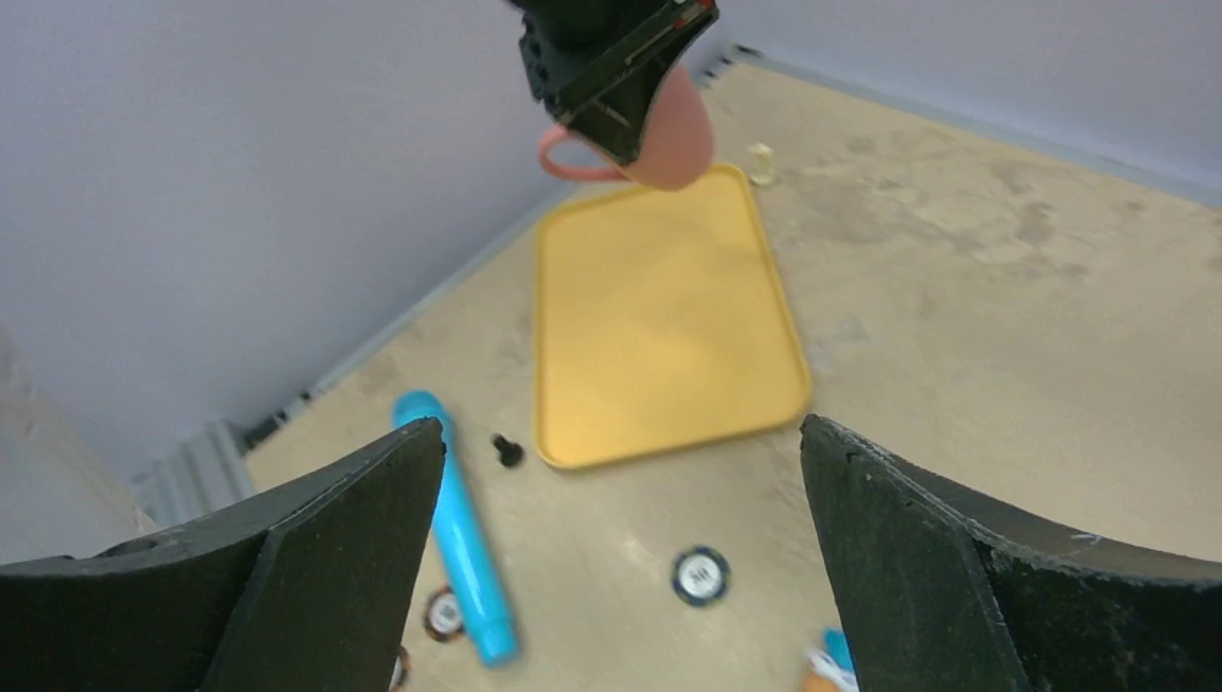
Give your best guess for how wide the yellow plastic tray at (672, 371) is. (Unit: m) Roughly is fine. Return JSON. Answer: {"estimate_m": 0.22}
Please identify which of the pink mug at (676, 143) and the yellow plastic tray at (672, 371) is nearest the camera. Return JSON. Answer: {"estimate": "pink mug"}
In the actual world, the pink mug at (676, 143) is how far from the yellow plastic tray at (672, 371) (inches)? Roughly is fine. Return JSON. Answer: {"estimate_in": 7}
